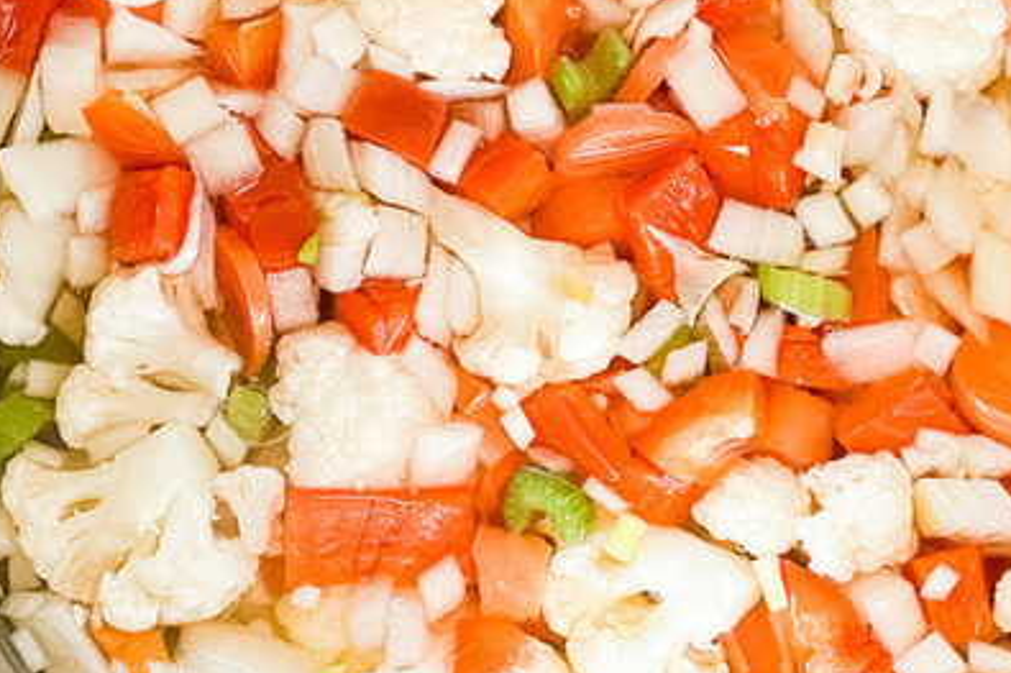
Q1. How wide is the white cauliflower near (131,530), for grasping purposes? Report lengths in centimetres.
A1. Roughly 4.1 cm

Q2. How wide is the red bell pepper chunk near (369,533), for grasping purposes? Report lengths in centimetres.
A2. Roughly 1.4 cm

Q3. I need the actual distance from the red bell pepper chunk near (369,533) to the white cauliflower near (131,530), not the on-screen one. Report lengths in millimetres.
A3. Roughly 36 mm

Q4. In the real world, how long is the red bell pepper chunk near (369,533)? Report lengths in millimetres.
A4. Roughly 30 mm

